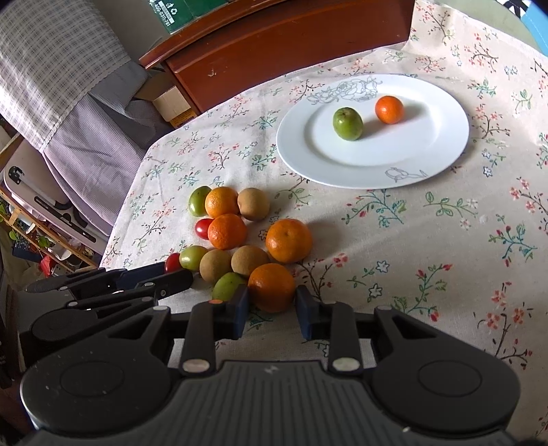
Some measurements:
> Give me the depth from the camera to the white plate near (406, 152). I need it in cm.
19.4 centimetres
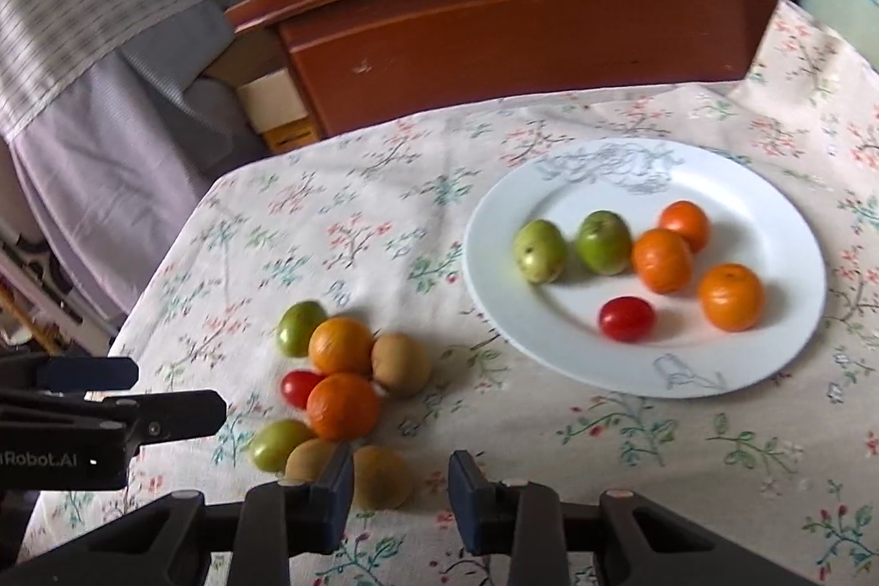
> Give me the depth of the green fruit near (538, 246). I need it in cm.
22.5 centimetres
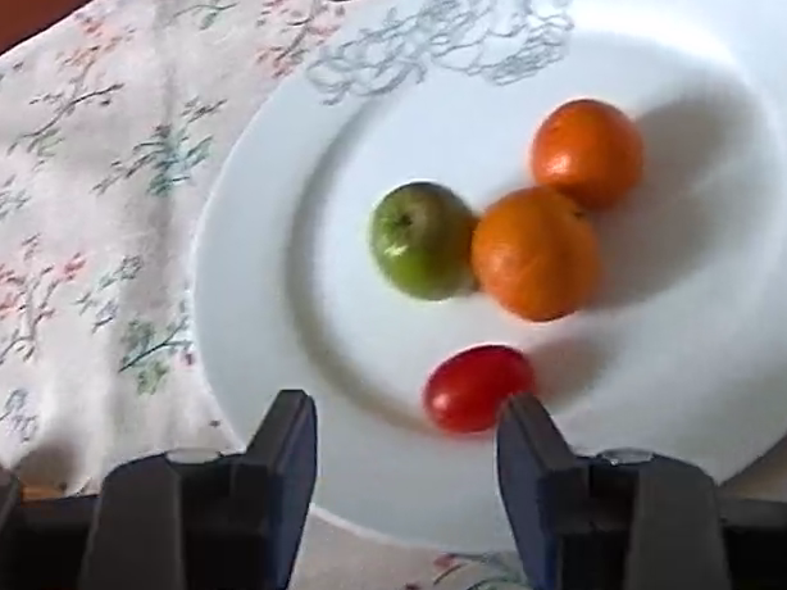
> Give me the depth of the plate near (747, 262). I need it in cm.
22.4 centimetres
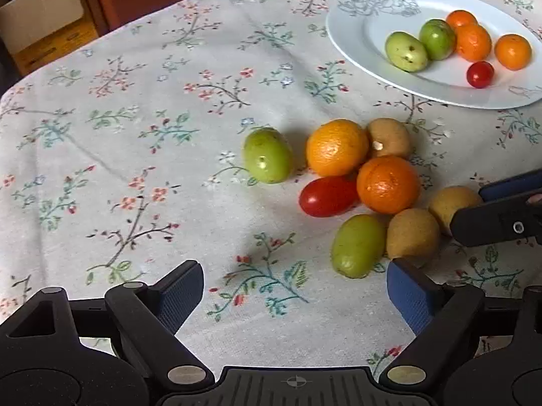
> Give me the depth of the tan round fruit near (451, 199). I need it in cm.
17.5 centimetres
